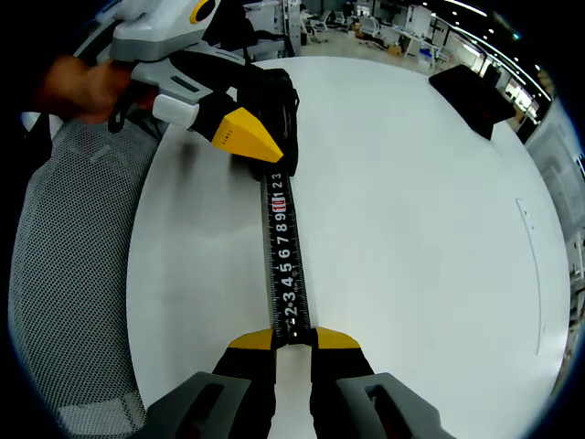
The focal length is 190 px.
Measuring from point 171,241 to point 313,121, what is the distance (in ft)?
0.671

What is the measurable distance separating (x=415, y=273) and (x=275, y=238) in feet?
0.384

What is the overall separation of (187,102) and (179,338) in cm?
17.8

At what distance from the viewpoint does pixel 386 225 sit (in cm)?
15.2

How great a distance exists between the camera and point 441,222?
5.94 inches

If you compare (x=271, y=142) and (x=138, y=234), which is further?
(x=138, y=234)

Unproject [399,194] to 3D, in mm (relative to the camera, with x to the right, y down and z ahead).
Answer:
(100, -37, 163)

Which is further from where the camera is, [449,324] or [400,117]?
[400,117]

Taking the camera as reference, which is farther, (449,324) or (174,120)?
(449,324)

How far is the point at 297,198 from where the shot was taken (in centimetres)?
16.5

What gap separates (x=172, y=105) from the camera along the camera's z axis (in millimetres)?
88

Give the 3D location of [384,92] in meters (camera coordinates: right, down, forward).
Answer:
(0.149, -0.233, 0.234)

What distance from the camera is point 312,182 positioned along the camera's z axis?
171 millimetres

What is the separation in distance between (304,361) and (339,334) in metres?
0.048

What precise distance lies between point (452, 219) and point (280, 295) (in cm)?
18.3

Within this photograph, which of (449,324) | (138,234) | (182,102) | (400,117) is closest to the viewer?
(182,102)

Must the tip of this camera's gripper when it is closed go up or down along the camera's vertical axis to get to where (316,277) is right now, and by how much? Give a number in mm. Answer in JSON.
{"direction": "up", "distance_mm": 29}

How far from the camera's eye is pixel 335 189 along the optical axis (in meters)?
0.167

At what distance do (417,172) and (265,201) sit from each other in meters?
0.163

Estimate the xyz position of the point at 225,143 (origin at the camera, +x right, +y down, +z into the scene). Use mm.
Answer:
(-48, -61, 116)

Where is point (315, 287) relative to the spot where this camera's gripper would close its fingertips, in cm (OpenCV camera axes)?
(1.1, -2.2, 1.2)

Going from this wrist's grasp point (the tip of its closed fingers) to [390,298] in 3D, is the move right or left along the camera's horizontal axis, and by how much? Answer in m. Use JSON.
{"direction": "right", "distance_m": 0.070}

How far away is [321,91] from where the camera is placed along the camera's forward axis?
0.231 m

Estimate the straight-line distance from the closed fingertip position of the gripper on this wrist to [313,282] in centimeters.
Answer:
3.0

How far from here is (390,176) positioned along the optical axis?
0.171 meters

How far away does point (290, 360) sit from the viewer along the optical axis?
11.7 cm

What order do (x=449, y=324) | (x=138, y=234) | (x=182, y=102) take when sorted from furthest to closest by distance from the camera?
(x=138, y=234) > (x=449, y=324) > (x=182, y=102)
